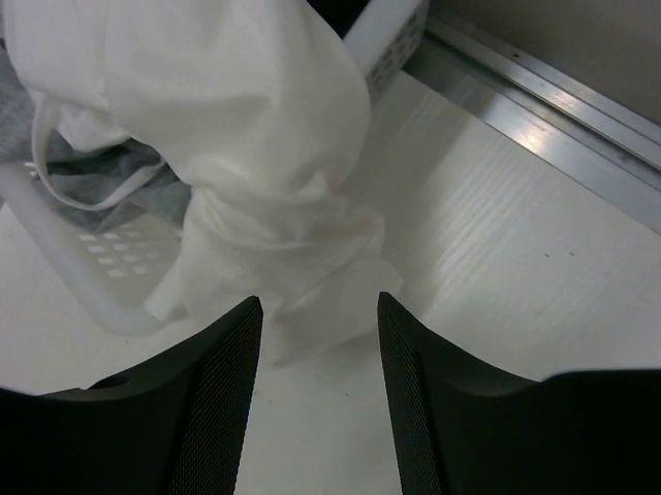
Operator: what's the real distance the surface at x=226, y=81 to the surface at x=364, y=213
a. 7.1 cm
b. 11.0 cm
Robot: a.
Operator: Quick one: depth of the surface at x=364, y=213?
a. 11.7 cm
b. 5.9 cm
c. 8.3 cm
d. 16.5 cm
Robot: d.
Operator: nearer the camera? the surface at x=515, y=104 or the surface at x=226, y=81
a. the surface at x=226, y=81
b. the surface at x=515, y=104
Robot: a.
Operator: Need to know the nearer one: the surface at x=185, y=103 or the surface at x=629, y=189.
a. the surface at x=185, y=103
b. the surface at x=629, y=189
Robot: a.
